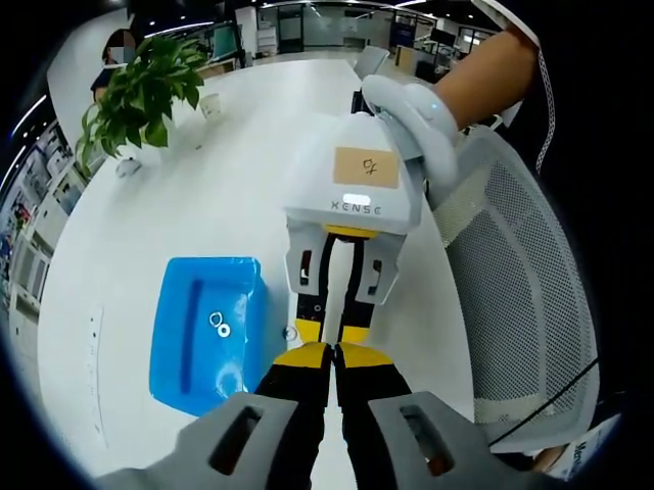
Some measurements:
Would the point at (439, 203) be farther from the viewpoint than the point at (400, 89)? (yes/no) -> Yes.
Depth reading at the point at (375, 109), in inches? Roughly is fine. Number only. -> 4
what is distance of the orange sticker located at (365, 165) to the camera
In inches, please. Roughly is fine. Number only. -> 3
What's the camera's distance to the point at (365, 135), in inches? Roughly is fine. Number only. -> 3
